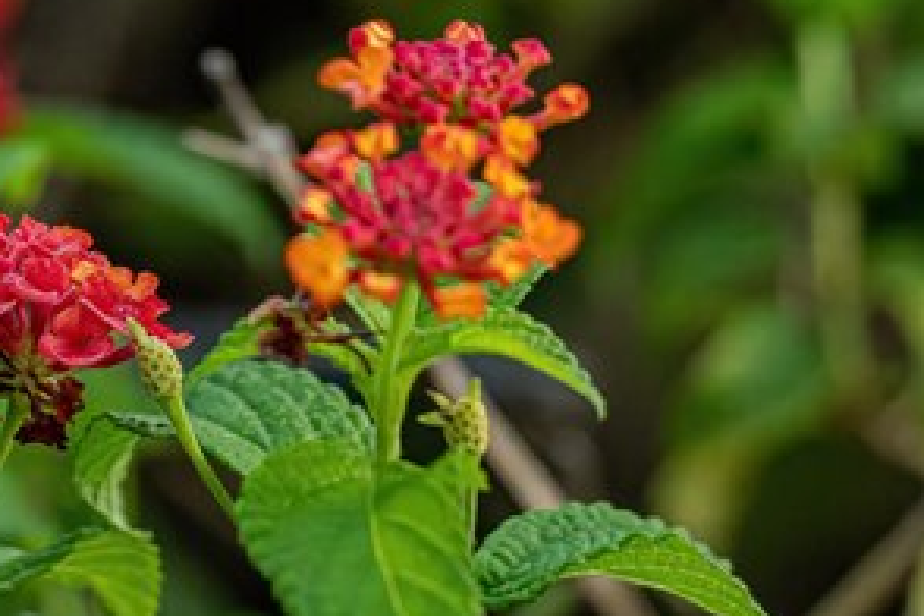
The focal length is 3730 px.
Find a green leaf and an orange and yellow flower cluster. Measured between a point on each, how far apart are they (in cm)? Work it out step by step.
Green leaf: at (645, 567), depth ≈ 45.7 cm
Orange and yellow flower cluster: at (432, 174), depth ≈ 43.4 cm
Gap in the image plane ≈ 5.5 cm
Depth gap = 45.7 - 43.4 = 2.3 cm
Distance = sqrt(gap in the image plane^2 + depth gap^2) = sqrt(5.5^2 + 2.3^2) = 6.0 cm
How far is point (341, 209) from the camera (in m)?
0.441
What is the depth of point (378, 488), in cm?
44.1
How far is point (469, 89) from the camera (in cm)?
44.6
